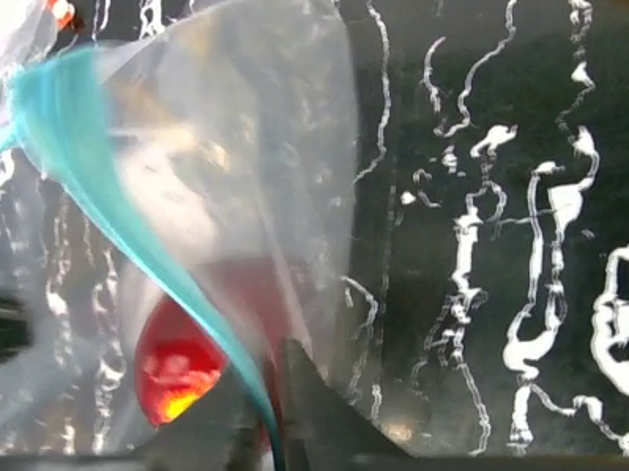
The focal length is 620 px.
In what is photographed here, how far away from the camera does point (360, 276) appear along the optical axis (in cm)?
35.2

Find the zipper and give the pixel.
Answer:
(137,255)

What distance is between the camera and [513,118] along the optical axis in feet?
1.059

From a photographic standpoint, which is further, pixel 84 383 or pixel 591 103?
pixel 84 383

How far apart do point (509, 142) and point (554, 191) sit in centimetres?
3.4

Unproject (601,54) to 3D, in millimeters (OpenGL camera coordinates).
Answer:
(136, 86, -307)

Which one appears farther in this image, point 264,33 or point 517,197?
point 264,33

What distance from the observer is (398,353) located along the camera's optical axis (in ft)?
1.105

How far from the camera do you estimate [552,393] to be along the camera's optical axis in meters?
0.299

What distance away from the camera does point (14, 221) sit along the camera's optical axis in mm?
503

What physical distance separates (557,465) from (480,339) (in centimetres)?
29.4

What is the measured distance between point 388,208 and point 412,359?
0.084m

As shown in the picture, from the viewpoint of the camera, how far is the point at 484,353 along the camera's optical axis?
316 mm

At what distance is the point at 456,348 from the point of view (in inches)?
12.68

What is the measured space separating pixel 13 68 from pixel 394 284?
37.7 centimetres

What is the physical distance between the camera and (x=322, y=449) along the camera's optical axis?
0.081 metres

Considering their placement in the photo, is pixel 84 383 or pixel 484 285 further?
pixel 84 383

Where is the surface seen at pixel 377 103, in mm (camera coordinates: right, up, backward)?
(35, 75, -359)
